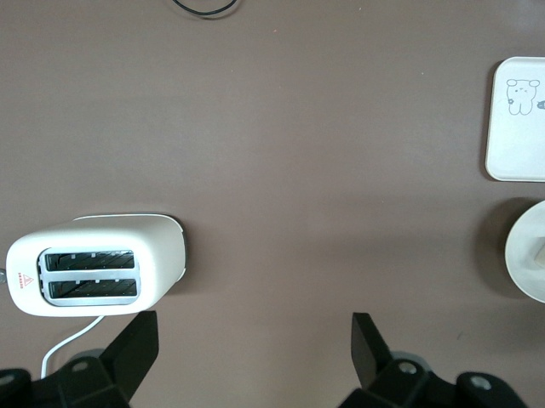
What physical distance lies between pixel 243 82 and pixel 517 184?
1.791ft

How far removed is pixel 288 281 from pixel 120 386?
0.529m

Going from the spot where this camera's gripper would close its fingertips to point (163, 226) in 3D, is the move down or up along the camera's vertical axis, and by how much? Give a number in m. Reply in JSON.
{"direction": "up", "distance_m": 0.030}

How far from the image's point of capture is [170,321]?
0.641m

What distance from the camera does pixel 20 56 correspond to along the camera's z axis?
22.93 inches

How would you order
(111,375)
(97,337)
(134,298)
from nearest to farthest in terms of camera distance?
(111,375), (134,298), (97,337)

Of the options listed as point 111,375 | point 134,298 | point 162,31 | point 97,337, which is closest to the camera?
point 111,375

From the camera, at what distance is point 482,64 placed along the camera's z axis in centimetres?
59.2

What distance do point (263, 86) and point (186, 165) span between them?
200mm

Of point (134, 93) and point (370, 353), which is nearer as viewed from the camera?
point (370, 353)

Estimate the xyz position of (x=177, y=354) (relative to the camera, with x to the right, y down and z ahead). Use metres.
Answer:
(-0.193, 0.290, 0.649)

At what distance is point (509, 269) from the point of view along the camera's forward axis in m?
0.618

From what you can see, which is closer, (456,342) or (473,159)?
(473,159)

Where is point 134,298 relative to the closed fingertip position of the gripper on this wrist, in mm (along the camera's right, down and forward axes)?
(-194, 70, 311)

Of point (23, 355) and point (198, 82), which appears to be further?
point (23, 355)

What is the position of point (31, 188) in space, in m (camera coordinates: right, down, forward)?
(-0.453, -0.036, 0.610)

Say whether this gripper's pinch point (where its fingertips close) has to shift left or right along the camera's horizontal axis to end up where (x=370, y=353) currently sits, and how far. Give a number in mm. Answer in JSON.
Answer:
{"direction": "right", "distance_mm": 44}

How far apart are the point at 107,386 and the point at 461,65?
0.701m

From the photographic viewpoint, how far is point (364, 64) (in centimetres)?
59.0

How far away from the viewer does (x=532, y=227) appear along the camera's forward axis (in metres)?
0.623

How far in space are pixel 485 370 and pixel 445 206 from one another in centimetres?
34.7

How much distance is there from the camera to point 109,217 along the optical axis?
1.963ft

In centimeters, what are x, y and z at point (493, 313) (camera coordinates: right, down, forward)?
(43.1, 20.9, 64.6)

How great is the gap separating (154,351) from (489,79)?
69.6 centimetres

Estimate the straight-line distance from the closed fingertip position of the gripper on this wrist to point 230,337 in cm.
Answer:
52.5

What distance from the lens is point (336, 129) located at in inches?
23.72

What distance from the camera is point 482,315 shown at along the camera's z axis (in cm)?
64.6
